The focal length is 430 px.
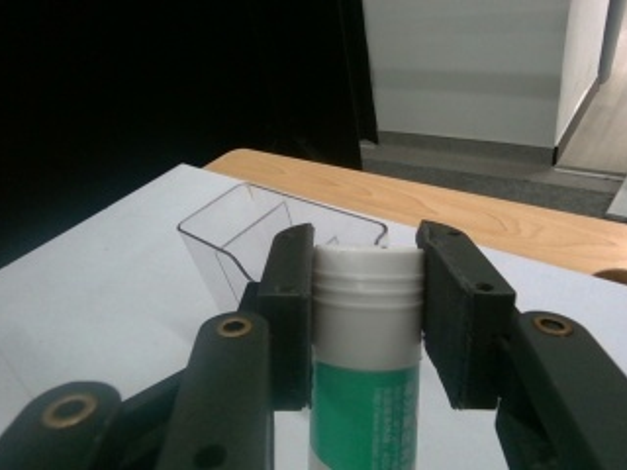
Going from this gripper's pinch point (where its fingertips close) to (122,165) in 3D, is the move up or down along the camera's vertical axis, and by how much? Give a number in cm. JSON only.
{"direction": "up", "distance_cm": 17.3}

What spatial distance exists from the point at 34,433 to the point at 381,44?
1.863 meters

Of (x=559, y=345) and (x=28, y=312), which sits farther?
(x=28, y=312)

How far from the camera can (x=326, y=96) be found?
140.2cm

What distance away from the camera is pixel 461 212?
1.380 feet

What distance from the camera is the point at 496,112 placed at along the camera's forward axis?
1.579m

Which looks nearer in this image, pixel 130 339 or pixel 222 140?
pixel 130 339

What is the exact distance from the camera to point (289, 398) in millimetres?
78

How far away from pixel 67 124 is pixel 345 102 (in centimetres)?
81.4

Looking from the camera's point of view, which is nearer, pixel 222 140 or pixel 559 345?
pixel 559 345

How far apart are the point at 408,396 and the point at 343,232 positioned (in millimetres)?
164

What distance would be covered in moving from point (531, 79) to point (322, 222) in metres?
1.490

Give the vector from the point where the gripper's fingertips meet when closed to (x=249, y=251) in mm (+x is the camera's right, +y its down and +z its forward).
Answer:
(-53, 4, 162)

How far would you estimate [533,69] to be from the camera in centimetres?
141.5

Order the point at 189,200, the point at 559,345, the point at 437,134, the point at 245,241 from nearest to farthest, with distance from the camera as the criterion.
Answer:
the point at 559,345 < the point at 245,241 < the point at 189,200 < the point at 437,134

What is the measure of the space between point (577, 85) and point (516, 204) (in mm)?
1542

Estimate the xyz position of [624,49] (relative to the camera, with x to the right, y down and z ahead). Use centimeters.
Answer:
(174.2, -103.9, 230.6)

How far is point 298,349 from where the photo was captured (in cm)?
7.7

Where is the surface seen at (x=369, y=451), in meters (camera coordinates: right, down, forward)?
(0.012, 0.046, 0.090)

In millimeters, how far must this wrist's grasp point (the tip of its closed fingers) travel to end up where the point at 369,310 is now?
26

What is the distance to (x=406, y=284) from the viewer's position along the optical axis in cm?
9.0

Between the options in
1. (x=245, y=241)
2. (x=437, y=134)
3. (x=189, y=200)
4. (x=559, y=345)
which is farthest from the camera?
(x=437, y=134)

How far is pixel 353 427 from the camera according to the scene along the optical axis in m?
0.090

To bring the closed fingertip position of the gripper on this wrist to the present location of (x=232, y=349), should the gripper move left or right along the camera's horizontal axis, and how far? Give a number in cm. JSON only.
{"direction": "left", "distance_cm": 2.5}

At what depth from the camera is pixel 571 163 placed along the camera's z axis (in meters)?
1.534

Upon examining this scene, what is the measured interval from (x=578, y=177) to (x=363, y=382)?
170.1cm

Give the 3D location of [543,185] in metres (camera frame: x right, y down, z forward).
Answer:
(0.830, -0.180, 1.499)
